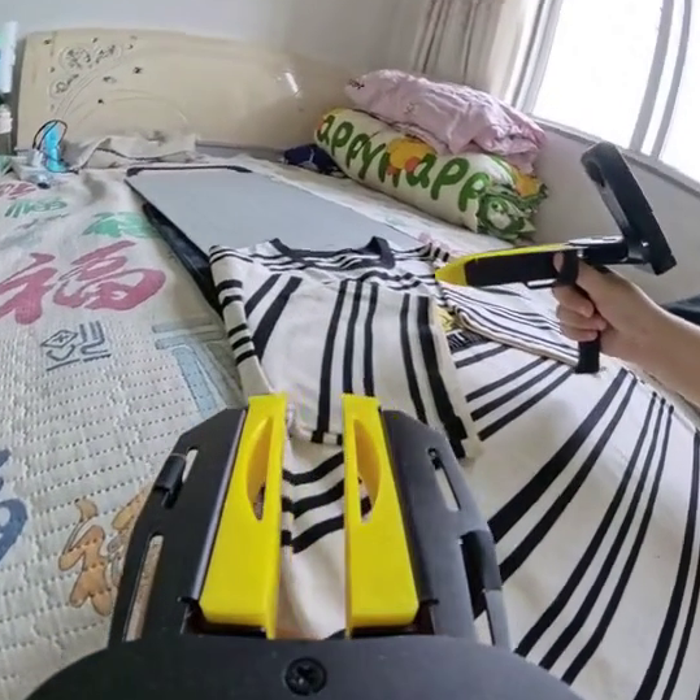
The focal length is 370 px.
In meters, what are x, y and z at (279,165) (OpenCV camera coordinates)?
(-0.372, -1.044, 1.899)

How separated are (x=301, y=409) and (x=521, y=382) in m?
0.29

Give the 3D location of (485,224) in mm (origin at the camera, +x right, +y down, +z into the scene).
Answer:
(643, -601, 1634)

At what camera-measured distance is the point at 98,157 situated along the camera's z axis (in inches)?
49.26

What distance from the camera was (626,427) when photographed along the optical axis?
41.8 cm

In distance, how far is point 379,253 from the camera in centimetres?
71.7

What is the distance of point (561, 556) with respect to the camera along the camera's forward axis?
234 millimetres

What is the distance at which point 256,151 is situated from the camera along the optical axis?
2.14 m

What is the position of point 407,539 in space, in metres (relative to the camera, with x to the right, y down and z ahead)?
(0.013, 0.040, 0.071)

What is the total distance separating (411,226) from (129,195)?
88.7 centimetres

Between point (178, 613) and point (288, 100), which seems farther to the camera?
point (288, 100)

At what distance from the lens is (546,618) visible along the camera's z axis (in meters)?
0.19

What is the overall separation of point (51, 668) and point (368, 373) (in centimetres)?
34.9

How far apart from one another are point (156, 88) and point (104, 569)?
236.7cm

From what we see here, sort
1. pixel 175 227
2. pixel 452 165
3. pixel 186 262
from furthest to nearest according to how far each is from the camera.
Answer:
1. pixel 452 165
2. pixel 175 227
3. pixel 186 262

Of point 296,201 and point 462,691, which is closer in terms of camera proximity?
point 462,691

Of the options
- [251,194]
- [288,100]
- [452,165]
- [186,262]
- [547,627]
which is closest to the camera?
[547,627]

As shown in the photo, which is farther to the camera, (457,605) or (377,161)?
(377,161)

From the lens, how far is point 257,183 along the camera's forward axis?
120.6 cm

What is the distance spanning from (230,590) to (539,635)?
242 millimetres

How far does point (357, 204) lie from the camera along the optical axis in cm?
131.9

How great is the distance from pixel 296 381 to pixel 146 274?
1.090 ft

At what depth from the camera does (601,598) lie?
0.669 feet
